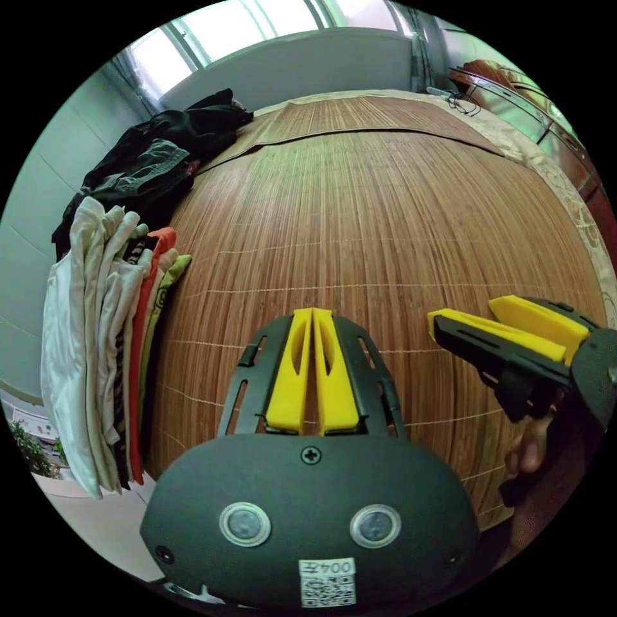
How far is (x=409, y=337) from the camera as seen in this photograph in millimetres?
207

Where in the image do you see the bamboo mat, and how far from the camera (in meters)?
[385,224], 0.268 meters

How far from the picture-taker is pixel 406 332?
21.0 cm

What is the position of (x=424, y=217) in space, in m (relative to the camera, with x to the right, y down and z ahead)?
(0.198, -0.168, 0.255)

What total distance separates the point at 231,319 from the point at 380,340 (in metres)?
0.222

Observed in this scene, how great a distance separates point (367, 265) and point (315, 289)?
0.083 m

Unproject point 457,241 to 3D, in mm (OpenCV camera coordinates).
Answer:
(242, -119, 228)

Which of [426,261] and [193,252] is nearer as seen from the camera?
[426,261]

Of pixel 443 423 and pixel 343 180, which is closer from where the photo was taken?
pixel 443 423

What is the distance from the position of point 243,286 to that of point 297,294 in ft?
0.323

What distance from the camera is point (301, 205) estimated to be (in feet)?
1.062

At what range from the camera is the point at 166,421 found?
0.245 metres

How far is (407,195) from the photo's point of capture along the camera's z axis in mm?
278

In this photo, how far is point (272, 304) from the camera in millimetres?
267

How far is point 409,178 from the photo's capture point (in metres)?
0.291

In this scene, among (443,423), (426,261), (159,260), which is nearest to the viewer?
(443,423)

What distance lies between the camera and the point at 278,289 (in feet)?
0.893

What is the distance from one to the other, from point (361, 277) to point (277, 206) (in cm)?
24.1
